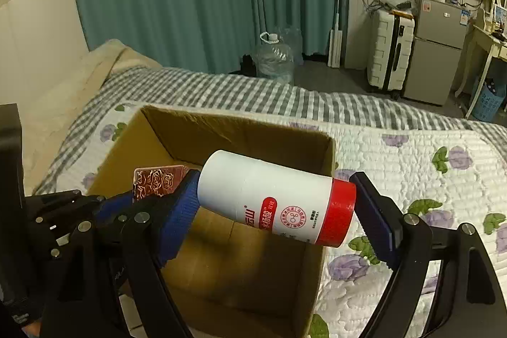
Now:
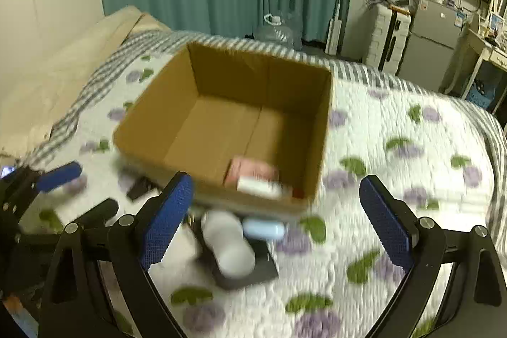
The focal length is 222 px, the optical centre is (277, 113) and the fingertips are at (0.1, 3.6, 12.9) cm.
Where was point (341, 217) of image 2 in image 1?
[347, 319]
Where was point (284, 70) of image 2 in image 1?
[267, 135]
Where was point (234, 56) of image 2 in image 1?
[198, 123]
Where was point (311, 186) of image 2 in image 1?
[303, 317]
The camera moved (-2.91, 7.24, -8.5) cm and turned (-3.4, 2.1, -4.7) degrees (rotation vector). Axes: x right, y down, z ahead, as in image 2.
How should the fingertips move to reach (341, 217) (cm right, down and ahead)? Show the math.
Same point in image 1: (347, 319)
Lens distortion: too large to triangulate
Depth: about 23.5 cm
Right of the camera: about 7.6 cm
Down from the camera: about 12.3 cm
Offset = (right, down, depth) - fingertips = (7.6, 12.3, 23.5) - (0.1, 3.6, 12.9) = (7.5, 8.7, 10.6) cm
Would the fingertips close on that exact spot? no
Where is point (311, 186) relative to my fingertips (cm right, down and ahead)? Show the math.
Same point in image 1: (303, 317)
Lens distortion: too large to triangulate
Depth: about 21.4 cm
Right of the camera: about 3.5 cm
Down from the camera: about 7.4 cm
Offset = (right, down, depth) - fingertips = (3.5, 7.4, 21.4) - (0.1, 3.6, 12.9) = (3.4, 3.8, 8.5) cm
Would the fingertips close on that exact spot? no
